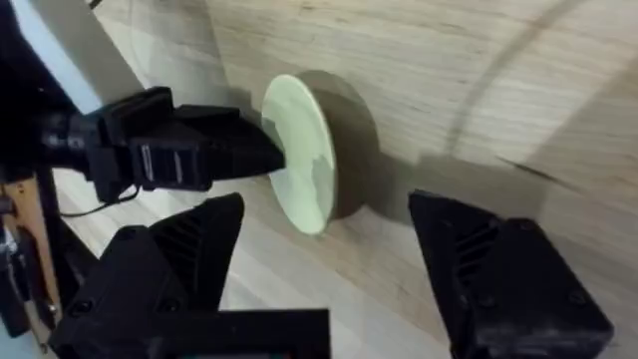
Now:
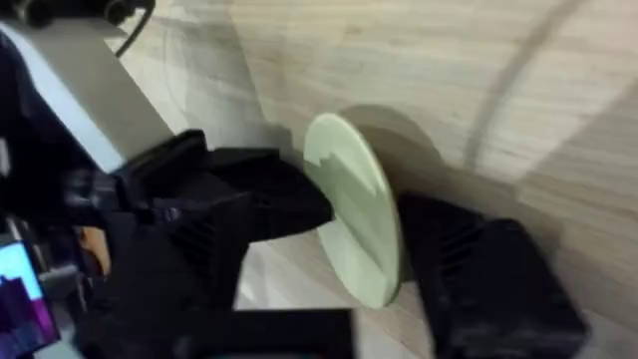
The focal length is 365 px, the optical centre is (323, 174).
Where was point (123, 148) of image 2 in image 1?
[101, 93]
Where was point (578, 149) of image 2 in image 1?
[462, 106]
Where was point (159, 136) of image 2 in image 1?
[132, 87]
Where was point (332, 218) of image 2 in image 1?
[283, 166]
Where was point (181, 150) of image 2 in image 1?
[154, 101]
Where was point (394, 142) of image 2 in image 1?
[336, 102]
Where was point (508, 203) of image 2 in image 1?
[416, 149]
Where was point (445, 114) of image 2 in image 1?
[374, 79]
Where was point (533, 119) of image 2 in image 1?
[434, 84]
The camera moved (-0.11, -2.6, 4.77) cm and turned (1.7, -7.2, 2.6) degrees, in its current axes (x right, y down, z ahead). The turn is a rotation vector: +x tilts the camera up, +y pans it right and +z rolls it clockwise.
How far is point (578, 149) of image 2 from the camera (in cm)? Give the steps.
In image 1: (462, 106)
Lens distortion: small
Without the rotation = (462, 106) rotated by (-1.7, 7.2, -2.6) degrees = (513, 106)
Shift in x = 513 - 578 = -65 px
Pixels from centre = 513 - 323 = 190 px
Depth = (focal length · move right - pixels from centre · move ahead) / shift = (365 · (-0.11) - 190 · 4.77) / (-65) = (-40.15 - 906.3) / (-65) = -946.45 / (-65) = 14.6 cm
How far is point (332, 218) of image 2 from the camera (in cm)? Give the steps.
In image 1: (283, 166)
Lens distortion: small
Without the rotation = (283, 166) rotated by (-1.7, 7.2, -2.6) degrees = (329, 178)
Shift in y = 178 - 218 = -40 px
Pixels from centre = 178 - 174 = 4 px
Depth = (focal length · move down - pixels from centre · move ahead) / shift = (365 · (-2.6) - 4 · 4.77) / (-40) = (-949 - 19.08) / (-40) = -968.08 / (-40) = 24.2 cm
